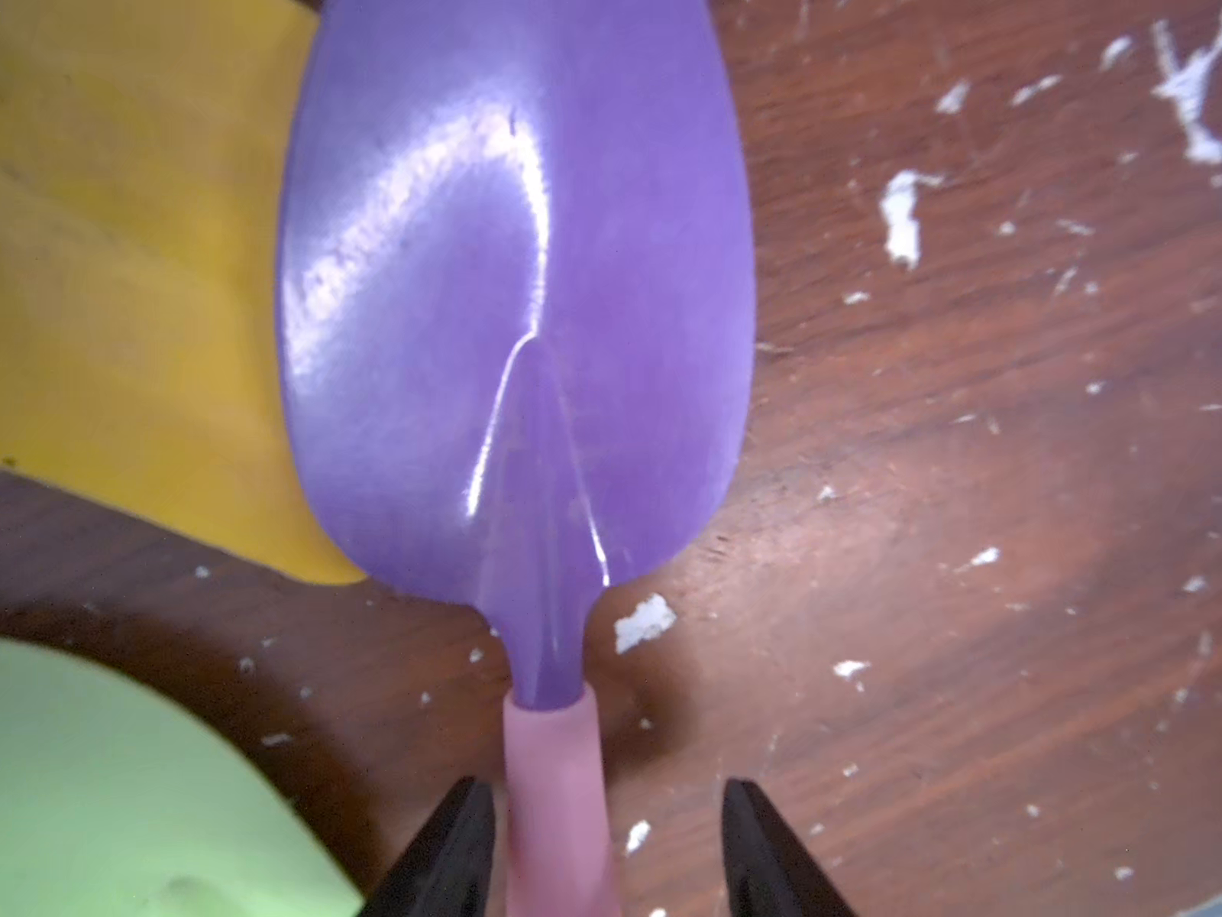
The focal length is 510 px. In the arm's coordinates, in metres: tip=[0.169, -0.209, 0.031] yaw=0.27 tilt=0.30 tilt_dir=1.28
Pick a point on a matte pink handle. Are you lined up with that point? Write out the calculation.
Matte pink handle: pixel (552, 792)
Where the gripper would land: (601, 787)
Gap right in the image ≈ -0.009 m
Gap up in the image ≈ 0.004 m
Image right, in the arm's axes = (cos(yaw), sin(yaw)) = (cos(0.27), sin(0.27)) = (0.964, 0.267)
Image up, in the arm's axes = (-sin(yaw), cos(yaw)) = (-0.267, 0.964)
Move = gap right × image right + gap up × image up = -0.009 × (0.964, 0.267) + 0.004 × (-0.267, 0.964) = (-0.010, 0.001) m
Goal = tip + move = (0.169, -0.209) + (-0.010, 0.001) = (0.159, -0.208) m
Distance to move = √((-0.010)² + 0.001²) = 0.010 m
Lined up (within 0.02 m)? 0.010 < 0.02, so yes
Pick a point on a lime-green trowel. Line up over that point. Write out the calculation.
Lime-green trowel: pixel (25, 777)
Where the gripper would land: (601, 787)
Gap right in the image ≈ -0.100 m
Gap up in the image ≈ 0.005 m
Image right, in the arm's axes = (cos(yaw), sin(yaw)) = (cos(0.27), sin(0.27)) = (0.964, 0.267)
Image up, in the arm's axes = (-sin(yaw), cos(yaw)) = (-0.267, 0.964)
Move = gap right × image right + gap up × image up = -0.100 × (0.964, 0.267) + 0.005 × (-0.267, 0.964) = (-0.098, -0.022) m
Goal = tip + move = (0.169, -0.209) + (-0.098, -0.022) = (0.071, -0.231) m
Distance to move = √((-0.098)² + (-0.022)²) = 0.100 m
Already lined up (within 0.02 m)? 0.100 ≥ 0.02, so no
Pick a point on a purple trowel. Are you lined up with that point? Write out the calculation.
Purple trowel: pixel (518, 319)
Where the gripper would land: (601, 787)
Gap right in the image ≈ -0.012 m
Gap up in the image ≈ 0.076 m
Image right, in the arm's axes = (cos(yaw), sin(yaw)) = (cos(0.27), sin(0.27)) = (0.964, 0.267)
Image up, in the arm's axes = (-sin(yaw), cos(yaw)) = (-0.267, 0.964)
Move = gap right × image right + gap up × image up = -0.012 × (0.964, 0.267) + 0.076 × (-0.267, 0.964) = (-0.032, 0.070) m
Goal = tip + move = (0.169, -0.209) + (-0.032, 0.070) = (0.137, -0.139) m
Distance to move = √((-0.032)² + 0.070²) = 0.077 m
Lined up (within 0.02 m)? 0.077 ≥ 0.02, so no
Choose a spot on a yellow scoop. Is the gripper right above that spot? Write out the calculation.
Yellow scoop: pixel (82, 277)
Where the gripper would land: (601, 787)
Gap right in the image ≈ -0.073 m
Gap up in the image ≈ 0.082 m
Image right, in the arm's axes = (cos(yaw), sin(yaw)) = (cos(0.27), sin(0.27)) = (0.964, 0.267)
Image up, in the arm's axes = (-sin(yaw), cos(yaw)) = (-0.267, 0.964)
Move = gap right × image right + gap up × image up = -0.073 × (0.964, 0.267) + 0.082 × (-0.267, 0.964) = (-0.092, 0.060) m
Goal = tip + move = (0.169, -0.209) + (-0.092, 0.060) = (0.077, -0.149) m
Distance to move = √((-0.092)² + 0.060²) = 0.110 m
Lined up (within 0.02 m)? 0.110 ≥ 0.02, so no
